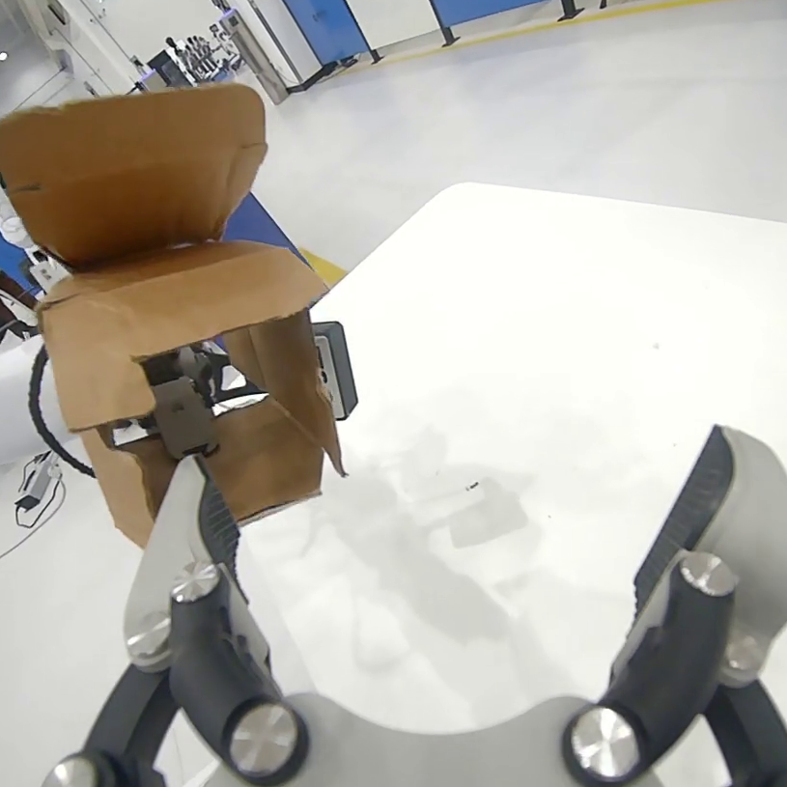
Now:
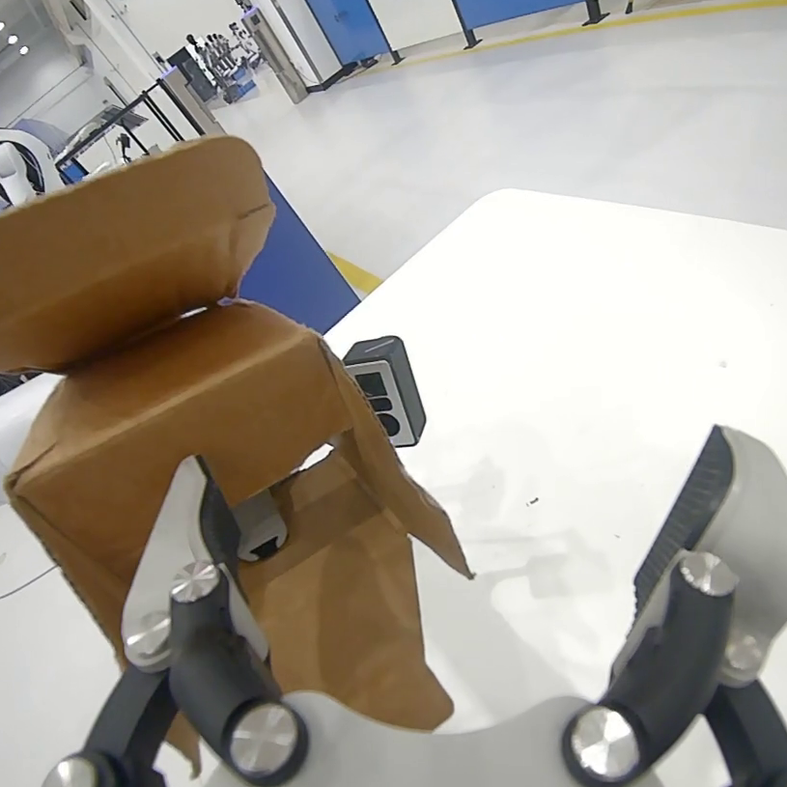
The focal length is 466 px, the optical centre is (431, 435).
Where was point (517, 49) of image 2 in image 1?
[494, 46]
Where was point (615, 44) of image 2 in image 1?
[589, 39]
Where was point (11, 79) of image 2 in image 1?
out of view
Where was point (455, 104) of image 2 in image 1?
[433, 102]
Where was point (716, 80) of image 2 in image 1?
[688, 72]
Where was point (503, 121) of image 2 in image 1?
[480, 117]
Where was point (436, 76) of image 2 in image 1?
[416, 74]
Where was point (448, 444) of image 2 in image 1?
[395, 431]
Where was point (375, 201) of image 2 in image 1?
[354, 200]
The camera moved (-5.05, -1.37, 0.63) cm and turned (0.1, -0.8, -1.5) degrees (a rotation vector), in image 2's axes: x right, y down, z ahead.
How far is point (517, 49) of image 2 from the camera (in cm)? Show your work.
Same point in image 1: (494, 46)
Lens distortion: too large to triangulate
Estimated depth: about 348.5 cm
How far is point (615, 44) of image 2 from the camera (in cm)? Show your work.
Same point in image 1: (589, 39)
Lens distortion: too large to triangulate
Estimated depth: about 274.7 cm
